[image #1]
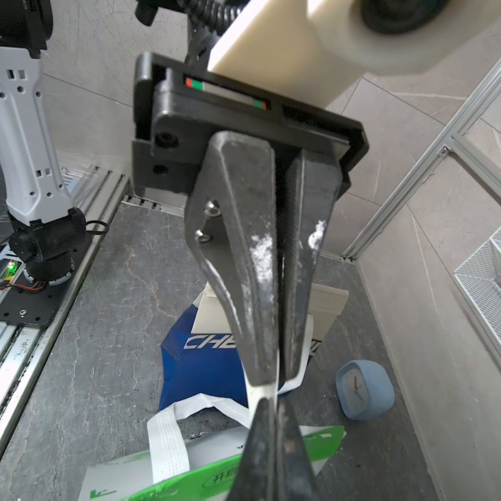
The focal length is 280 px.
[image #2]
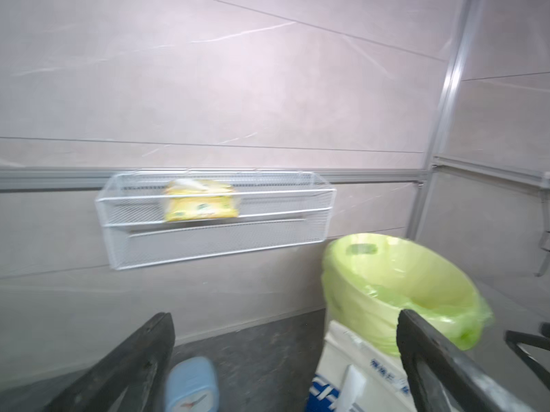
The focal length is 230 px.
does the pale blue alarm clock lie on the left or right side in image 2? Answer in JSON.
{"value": "left"}
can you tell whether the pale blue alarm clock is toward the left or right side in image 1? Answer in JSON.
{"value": "right"}
